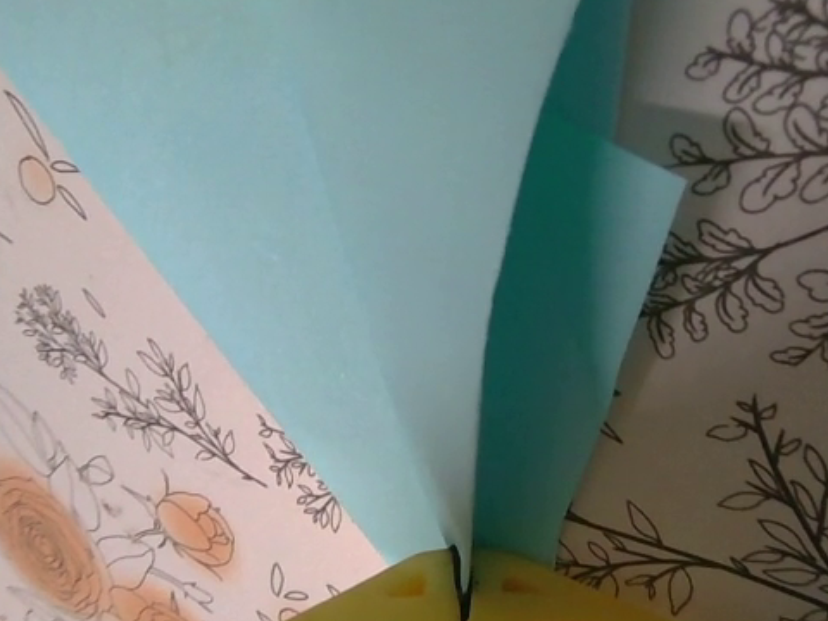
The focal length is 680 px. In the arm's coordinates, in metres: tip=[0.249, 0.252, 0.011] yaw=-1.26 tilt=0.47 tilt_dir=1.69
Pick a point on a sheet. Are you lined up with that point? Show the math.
Sheet: at (297, 142)
Going straight down, the gripper lands at: (470, 575)
Gap right in the image ≈ -0.022 m
Gap up in the image ≈ 0.059 m
Image right, in the arm's axes = (cos(yaw), sin(yaw)) = (cos(-1.26), sin(-1.26)) = (0.306, -0.952)
Image up, in the arm's axes = (-sin(yaw), cos(yaw)) = (0.952, 0.306)
Move = gap right · image right + gap up · image up = -0.022 · (0.306, -0.952) + 0.059 · (0.952, 0.306) = (0.049, 0.039) m
Goal = tip + move = (0.249, 0.252) + (0.049, 0.039) = (0.298, 0.291) m
Distance to move = √(0.049² + 0.039²) = 0.063 m
Lined up (within 0.02 m)? 0.063 ≥ 0.02, so no
